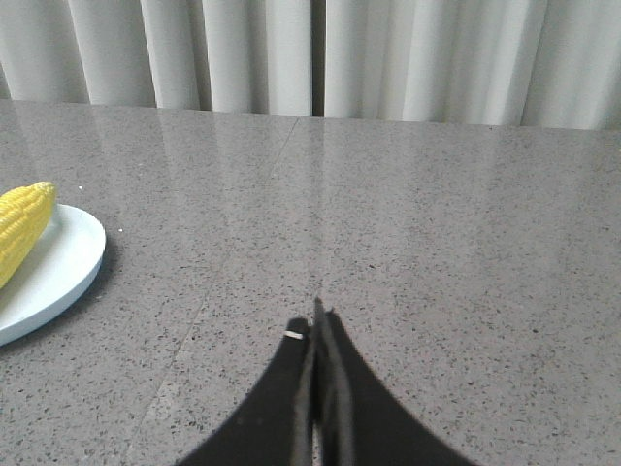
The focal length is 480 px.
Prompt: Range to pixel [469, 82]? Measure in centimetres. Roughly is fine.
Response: Looks like 67 centimeters.

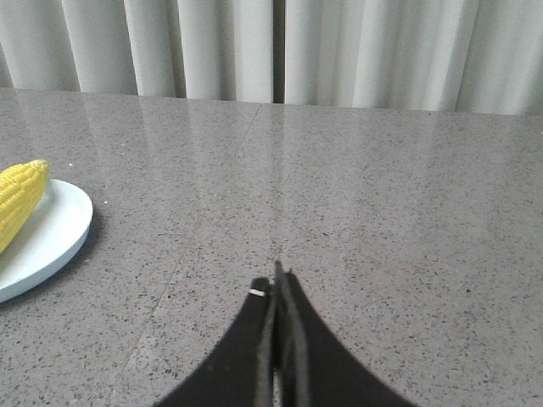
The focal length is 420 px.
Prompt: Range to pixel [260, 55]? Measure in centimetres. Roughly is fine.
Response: Looks like 69 centimeters.

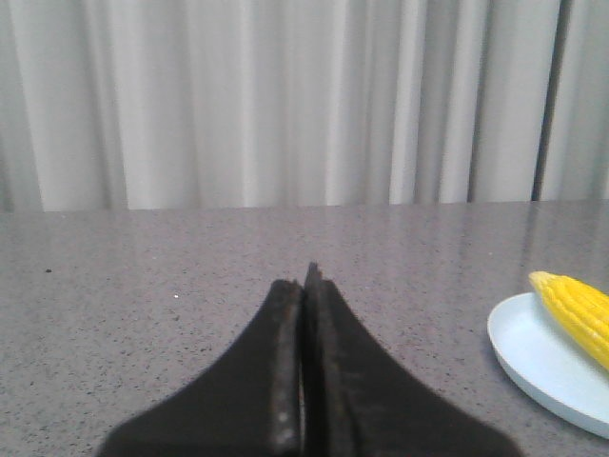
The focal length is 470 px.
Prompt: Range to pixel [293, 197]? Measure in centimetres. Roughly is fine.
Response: Looks like 78 centimeters.

